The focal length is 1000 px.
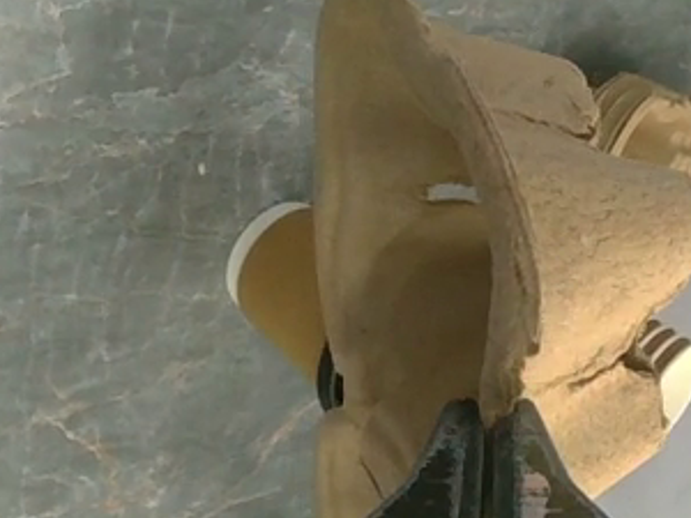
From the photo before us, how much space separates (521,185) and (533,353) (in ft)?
0.075

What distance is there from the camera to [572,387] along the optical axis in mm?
147

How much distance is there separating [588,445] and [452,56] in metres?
0.068

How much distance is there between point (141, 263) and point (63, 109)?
0.284 feet

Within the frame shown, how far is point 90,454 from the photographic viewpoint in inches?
19.41

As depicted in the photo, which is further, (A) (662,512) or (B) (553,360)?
(A) (662,512)

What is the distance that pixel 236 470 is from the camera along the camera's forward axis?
0.582 m

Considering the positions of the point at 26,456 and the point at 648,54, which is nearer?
the point at 26,456

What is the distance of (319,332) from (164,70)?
125 mm

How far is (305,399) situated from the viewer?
1.943ft

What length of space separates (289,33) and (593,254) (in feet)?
1.090

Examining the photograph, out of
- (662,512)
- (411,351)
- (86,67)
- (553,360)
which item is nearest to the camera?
(553,360)

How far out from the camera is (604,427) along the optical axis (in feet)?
0.539

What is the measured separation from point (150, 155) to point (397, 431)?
282 mm

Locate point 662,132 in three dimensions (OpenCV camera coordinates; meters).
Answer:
(0.202, -0.081, 0.616)

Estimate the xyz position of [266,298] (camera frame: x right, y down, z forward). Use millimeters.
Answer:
(-35, 19, 472)

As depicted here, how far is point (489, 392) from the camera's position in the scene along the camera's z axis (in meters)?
0.134

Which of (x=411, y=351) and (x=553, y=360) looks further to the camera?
(x=411, y=351)

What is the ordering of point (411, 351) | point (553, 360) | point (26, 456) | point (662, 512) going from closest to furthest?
point (553, 360) < point (411, 351) < point (26, 456) < point (662, 512)

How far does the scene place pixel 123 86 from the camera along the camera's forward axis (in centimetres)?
40.6

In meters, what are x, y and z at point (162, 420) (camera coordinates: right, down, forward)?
(-0.089, 0.081, 0.515)

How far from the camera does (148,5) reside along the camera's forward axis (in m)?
0.396

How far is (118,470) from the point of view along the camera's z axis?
0.513 metres
